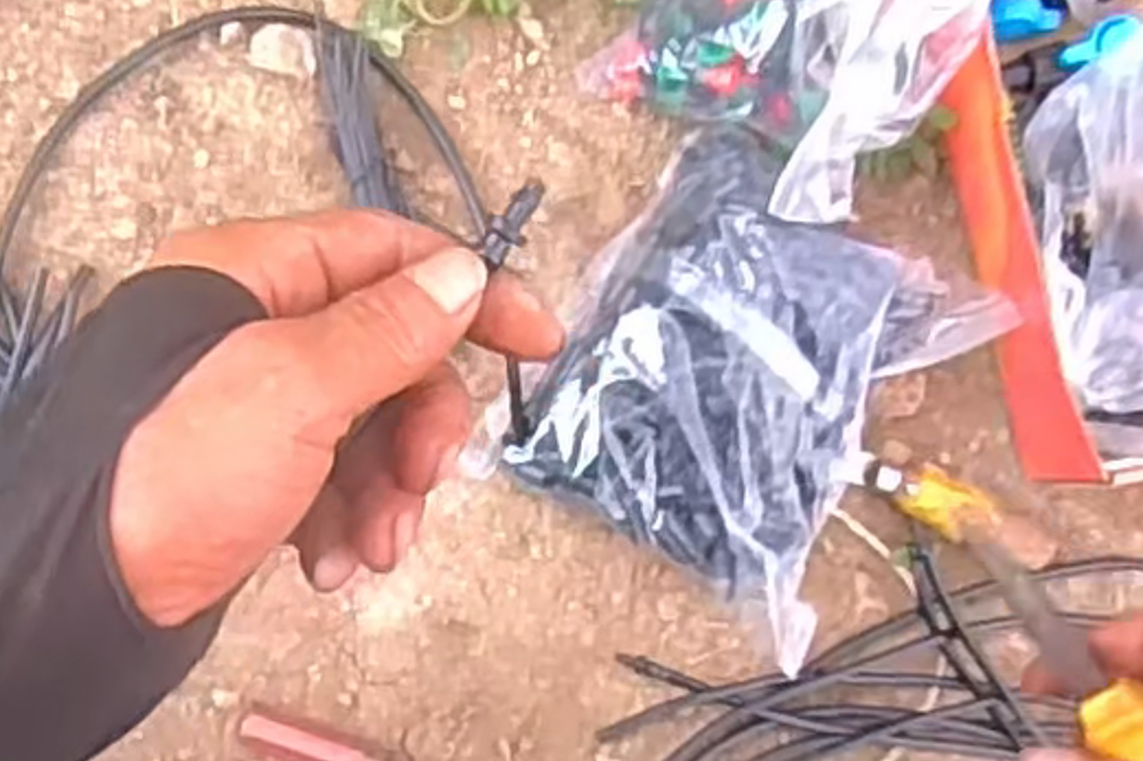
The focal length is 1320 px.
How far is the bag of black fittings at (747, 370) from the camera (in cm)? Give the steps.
Edges: (766, 148), (532, 491)
True size ≈ 20.3 cm
Size in the image = sqrt((766 - 532)^2 + (491 - 148)^2) = 415 px
Distance from the camera = focal length * true size / size in the image = 1320 * 20.3 / 415 = 64.6 cm
